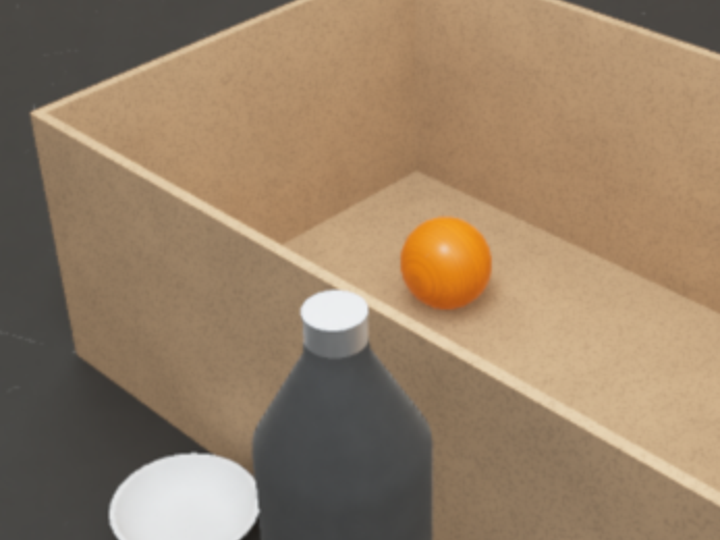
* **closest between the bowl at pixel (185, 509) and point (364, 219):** bowl at pixel (185, 509)
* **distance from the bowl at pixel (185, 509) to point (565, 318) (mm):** 358
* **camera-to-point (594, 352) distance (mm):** 1088
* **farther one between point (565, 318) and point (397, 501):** point (565, 318)
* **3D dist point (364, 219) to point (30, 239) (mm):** 306
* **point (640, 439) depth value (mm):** 1003
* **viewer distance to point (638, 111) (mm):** 1096
